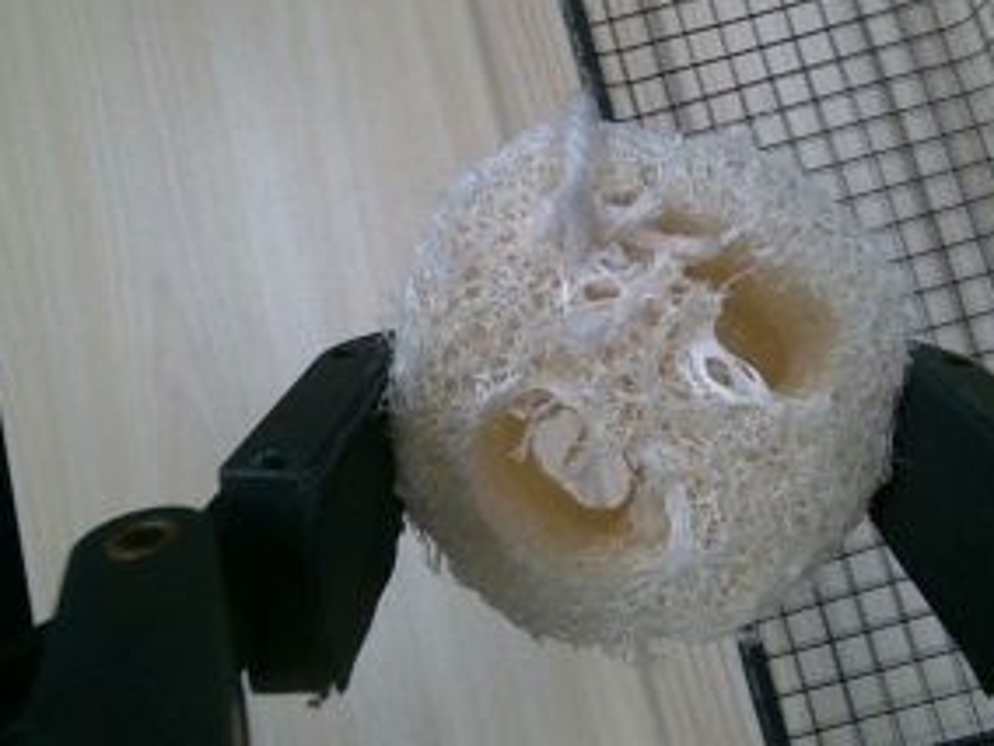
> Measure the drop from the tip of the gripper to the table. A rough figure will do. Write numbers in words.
sixteen centimetres
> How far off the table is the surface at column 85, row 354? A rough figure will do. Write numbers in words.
zero centimetres
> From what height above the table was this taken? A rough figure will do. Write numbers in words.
twenty-seven centimetres
